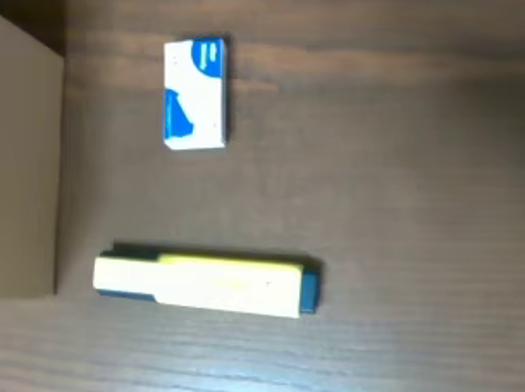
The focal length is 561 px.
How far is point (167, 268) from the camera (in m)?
0.286
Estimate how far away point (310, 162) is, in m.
0.288
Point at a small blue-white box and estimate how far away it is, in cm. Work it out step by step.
Pixel: (198, 93)
Edge pixels: (195, 38), (195, 148)
Size in pixels = 148 - 38 = 110 px
Real size ≈ 5.6 cm
Depth = focal length × real size / size in pixels = 561 × 5.6 / 110 = 28.6 cm
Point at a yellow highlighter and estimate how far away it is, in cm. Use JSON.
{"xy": [207, 284], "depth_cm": 28.3}
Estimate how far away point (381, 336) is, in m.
0.282
